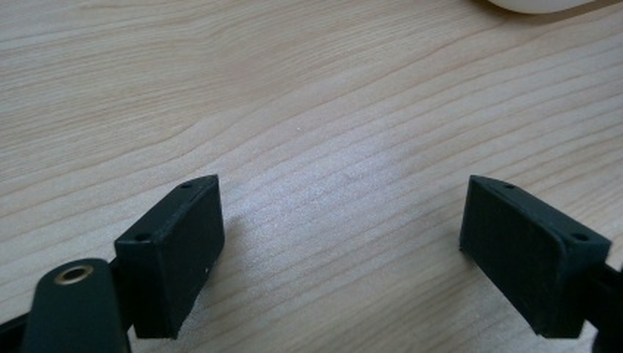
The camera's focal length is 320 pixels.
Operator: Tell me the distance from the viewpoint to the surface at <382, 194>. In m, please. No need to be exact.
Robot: 0.11 m or so.
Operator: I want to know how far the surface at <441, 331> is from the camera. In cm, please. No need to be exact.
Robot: It's about 9 cm away.
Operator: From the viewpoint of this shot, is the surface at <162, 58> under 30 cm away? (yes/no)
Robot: yes
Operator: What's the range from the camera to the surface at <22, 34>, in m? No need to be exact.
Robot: Around 0.15 m.
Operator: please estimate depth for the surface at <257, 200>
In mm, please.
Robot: Maybe 112 mm.
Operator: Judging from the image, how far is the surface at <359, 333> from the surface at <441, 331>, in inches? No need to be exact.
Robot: That's roughly 1 in.
